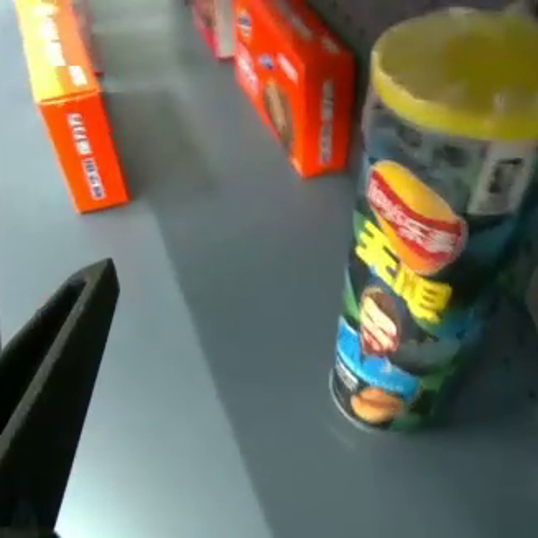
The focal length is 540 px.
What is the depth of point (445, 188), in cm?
17.8
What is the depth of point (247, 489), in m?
0.303
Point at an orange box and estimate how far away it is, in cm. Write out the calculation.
Location: (66, 89)
Edge pixels: (40, 109), (101, 94)
Span in pixels = sqrt((101 - 40)**2 + (109 - 94)**2) = 63 px
Real span ~ 4.1 cm
Depth = focal length * real span / span in pixels = 540 * 4.1 / 63 = 35.1 cm
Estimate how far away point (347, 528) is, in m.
0.290
